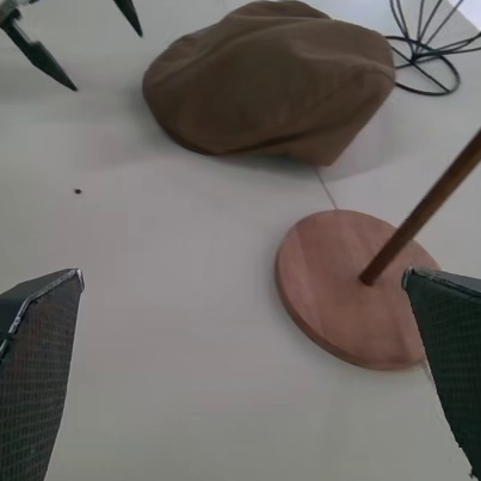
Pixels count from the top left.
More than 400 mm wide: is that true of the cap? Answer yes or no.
no
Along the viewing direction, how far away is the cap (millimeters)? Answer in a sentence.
The cap sits 406 mm from the camera.
